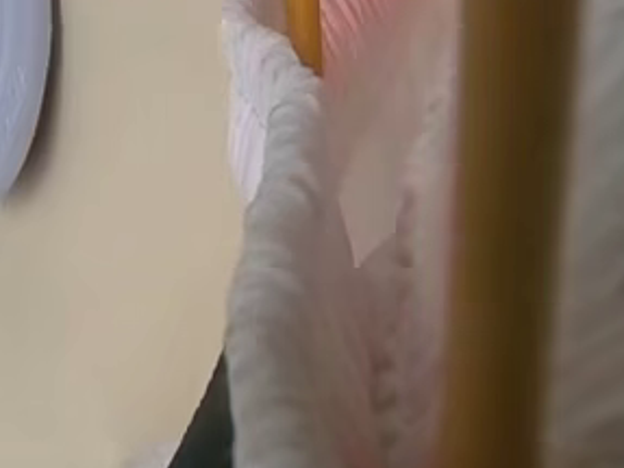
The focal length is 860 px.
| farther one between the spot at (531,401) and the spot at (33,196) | The spot at (33,196). |
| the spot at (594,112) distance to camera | 9.3 centimetres. |
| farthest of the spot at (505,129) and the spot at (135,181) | The spot at (135,181). |
